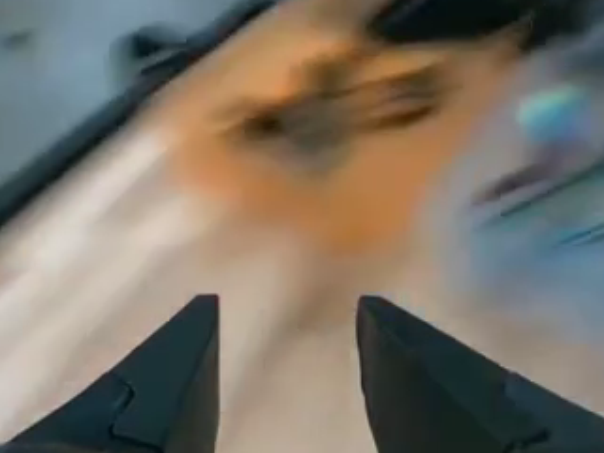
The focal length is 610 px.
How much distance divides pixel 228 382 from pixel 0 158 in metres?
1.862

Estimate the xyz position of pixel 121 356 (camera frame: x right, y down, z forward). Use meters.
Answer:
(-0.109, 0.078, 0.359)

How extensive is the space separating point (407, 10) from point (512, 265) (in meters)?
0.170

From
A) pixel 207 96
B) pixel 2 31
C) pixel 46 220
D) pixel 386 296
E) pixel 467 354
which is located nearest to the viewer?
pixel 467 354

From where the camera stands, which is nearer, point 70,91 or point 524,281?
point 524,281

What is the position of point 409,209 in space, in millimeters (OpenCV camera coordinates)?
(73, -12, 439)

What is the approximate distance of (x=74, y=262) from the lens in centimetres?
41.3

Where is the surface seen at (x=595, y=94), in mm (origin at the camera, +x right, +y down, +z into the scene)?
(232, -105, 510)

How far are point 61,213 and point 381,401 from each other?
0.405 metres

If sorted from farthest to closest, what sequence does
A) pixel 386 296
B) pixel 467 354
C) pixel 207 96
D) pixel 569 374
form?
pixel 207 96 → pixel 386 296 → pixel 569 374 → pixel 467 354

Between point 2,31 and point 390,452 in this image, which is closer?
point 390,452

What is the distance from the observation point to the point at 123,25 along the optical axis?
2.546m

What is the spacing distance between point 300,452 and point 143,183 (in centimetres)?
24.7

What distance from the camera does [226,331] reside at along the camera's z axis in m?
0.370

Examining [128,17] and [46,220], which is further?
[128,17]

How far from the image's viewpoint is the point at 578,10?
0.328m

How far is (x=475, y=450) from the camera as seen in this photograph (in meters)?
0.068

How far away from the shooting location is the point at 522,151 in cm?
46.8

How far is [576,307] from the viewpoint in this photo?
1.231 ft

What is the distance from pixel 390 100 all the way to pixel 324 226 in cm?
17.3

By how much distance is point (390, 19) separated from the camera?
0.377 metres

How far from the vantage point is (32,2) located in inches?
108.64

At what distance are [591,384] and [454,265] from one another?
0.101m
